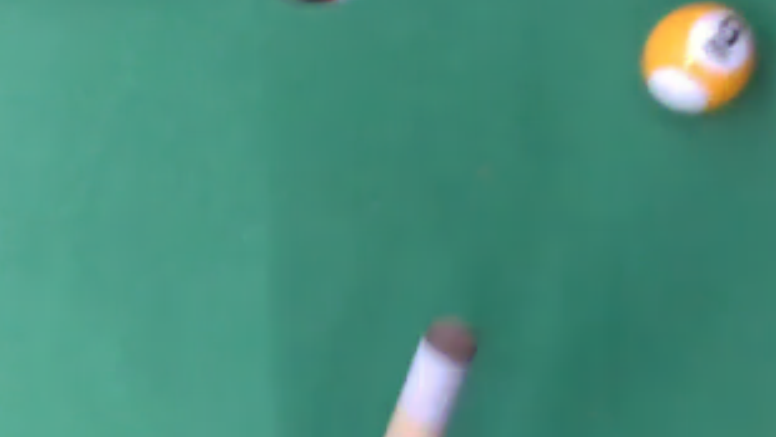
<question>Can you tell whether the pool ball @ (x=701, y=38) is broader than 4 cm?
[A] No
[B] Yes</question>
<answer>A</answer>
